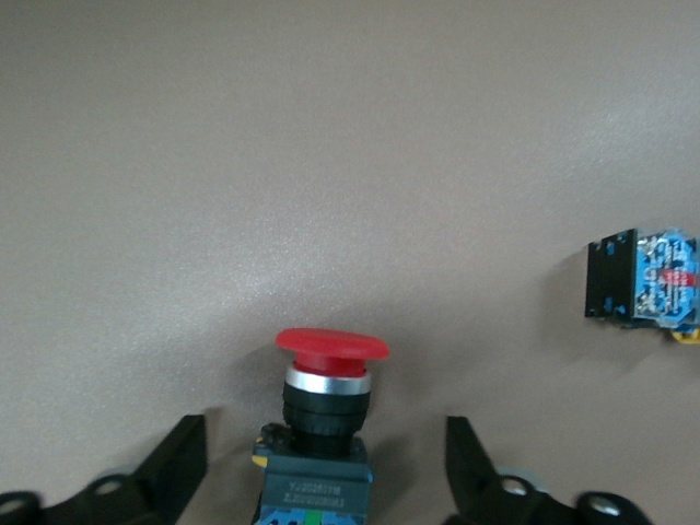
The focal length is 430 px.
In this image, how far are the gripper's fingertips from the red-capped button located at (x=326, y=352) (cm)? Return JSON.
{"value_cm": 5.0}
